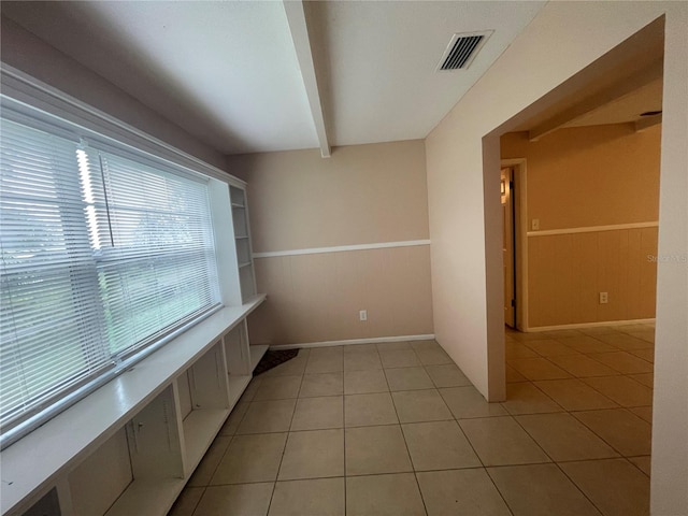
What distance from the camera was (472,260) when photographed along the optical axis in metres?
2.13

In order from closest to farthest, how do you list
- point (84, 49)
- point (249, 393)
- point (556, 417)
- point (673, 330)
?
point (673, 330) < point (84, 49) < point (556, 417) < point (249, 393)

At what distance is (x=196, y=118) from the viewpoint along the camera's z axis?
2.12m

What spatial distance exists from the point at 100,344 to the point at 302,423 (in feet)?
4.55

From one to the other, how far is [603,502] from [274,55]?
2838mm

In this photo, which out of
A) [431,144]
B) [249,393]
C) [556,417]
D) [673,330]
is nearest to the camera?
[673,330]

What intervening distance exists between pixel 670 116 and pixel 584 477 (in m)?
1.75

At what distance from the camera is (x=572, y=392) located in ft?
6.81

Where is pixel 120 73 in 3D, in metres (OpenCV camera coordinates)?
(-1.26, -1.04, 1.47)

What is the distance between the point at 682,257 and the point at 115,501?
2610mm

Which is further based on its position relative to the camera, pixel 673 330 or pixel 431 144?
pixel 431 144

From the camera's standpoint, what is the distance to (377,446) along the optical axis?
5.56 feet

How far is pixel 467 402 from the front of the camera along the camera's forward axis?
2.06 m

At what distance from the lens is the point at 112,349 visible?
1408 millimetres

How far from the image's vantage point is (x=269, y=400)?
7.46 feet

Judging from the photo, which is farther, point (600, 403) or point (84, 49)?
point (600, 403)

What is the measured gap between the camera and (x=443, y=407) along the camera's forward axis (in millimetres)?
2018

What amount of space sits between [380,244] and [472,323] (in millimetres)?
1369

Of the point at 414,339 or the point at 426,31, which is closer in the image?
the point at 426,31

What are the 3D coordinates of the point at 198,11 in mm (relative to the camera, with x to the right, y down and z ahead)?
(-622, -1053, 1108)

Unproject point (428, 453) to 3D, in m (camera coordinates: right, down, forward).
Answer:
(0.53, 1.22, 1.62)

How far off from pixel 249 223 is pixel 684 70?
3.20 m

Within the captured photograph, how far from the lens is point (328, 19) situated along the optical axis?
47.9 inches
